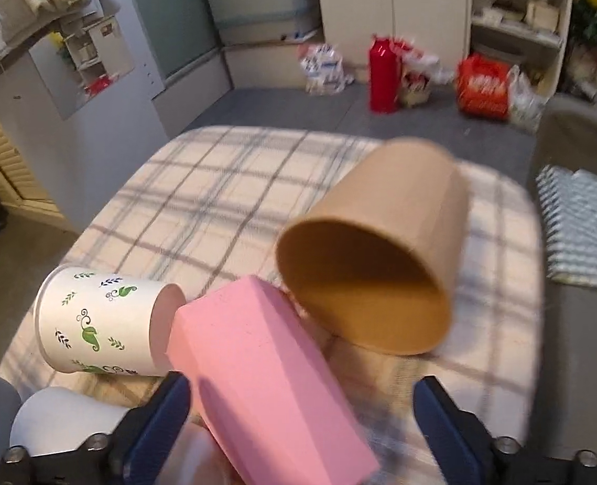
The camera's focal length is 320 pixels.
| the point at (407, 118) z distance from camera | 50.4 in. |
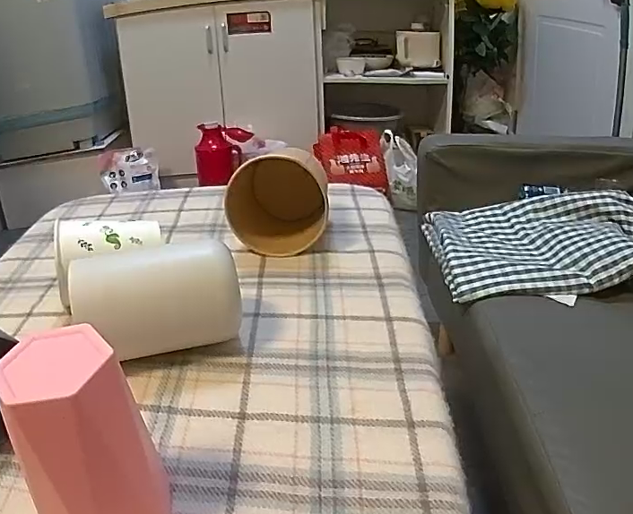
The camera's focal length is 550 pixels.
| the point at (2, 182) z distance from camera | 75.1 in. |
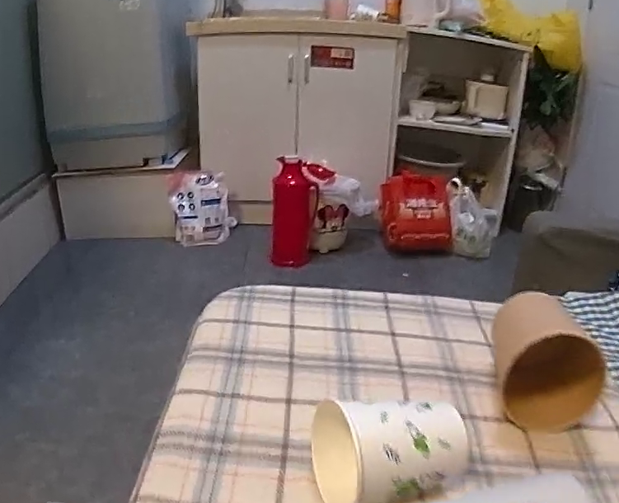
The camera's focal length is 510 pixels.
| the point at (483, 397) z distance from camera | 15.2 in. |
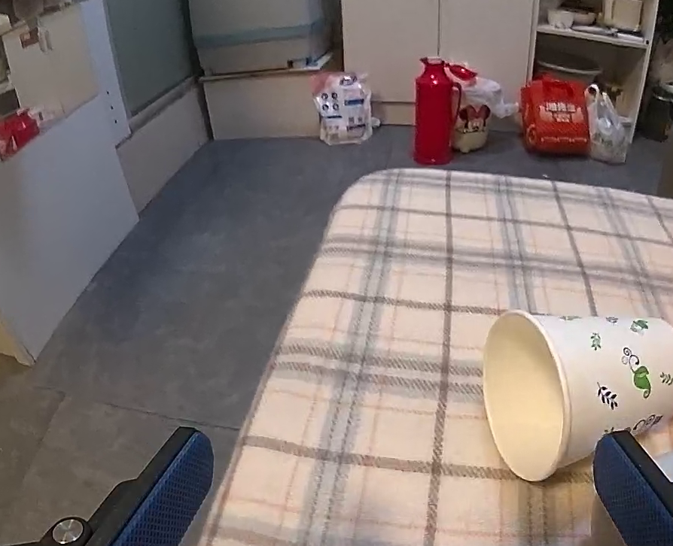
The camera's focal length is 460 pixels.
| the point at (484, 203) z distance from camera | 13.9 in. |
